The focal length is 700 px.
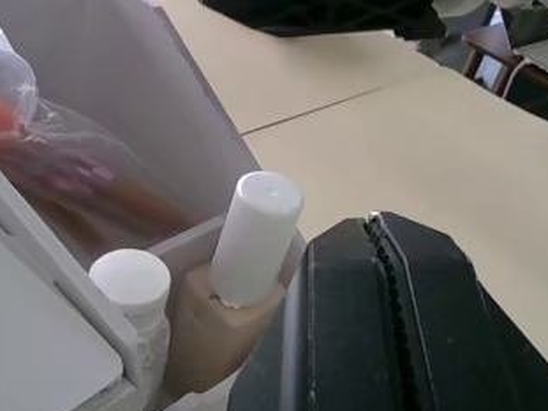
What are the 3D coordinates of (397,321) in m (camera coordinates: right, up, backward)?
(0.012, -0.012, -0.069)

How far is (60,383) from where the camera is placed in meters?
0.159

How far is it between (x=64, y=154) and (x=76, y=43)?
0.053m

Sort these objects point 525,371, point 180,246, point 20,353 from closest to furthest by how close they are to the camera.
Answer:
point 525,371 → point 20,353 → point 180,246

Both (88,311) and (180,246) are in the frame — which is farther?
(180,246)

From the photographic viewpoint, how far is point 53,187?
0.891 ft

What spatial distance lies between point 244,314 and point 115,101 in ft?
0.377

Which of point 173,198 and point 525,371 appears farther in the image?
point 173,198

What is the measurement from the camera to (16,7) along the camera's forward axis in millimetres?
275

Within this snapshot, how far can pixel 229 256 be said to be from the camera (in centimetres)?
23.3

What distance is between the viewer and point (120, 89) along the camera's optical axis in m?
0.294

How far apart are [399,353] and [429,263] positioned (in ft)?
0.041

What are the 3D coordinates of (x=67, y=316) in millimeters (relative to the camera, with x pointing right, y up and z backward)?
(-50, -27, -173)

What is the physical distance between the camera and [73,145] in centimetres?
28.3

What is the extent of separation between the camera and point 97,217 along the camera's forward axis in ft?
0.904

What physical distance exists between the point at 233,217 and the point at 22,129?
0.330ft

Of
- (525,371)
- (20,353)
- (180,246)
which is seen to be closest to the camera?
(525,371)

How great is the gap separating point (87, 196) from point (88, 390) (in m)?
0.130

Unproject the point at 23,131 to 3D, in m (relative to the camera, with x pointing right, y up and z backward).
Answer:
(-0.097, 0.029, -0.273)

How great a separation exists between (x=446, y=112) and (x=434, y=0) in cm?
36.8

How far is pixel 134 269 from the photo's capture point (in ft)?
0.655

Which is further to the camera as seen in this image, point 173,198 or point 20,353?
point 173,198

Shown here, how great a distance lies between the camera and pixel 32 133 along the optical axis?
275mm
